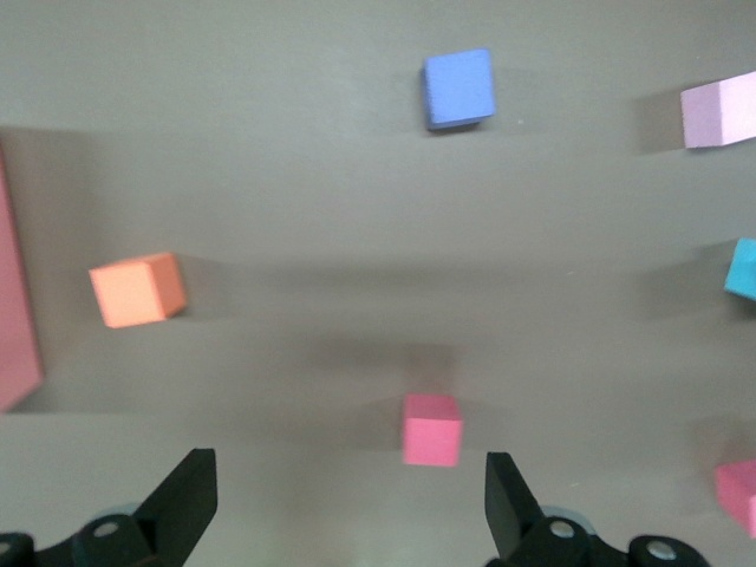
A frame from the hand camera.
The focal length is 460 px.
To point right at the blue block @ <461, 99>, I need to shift 8 centimetres to the right and 21 centimetres up.
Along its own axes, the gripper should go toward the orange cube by 24 centimetres to the left and 3 centimetres up.
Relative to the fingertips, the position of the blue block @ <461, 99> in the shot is higher.
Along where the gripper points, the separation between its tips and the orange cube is 31 centimetres.
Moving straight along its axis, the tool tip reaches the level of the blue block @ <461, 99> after 28 centimetres.
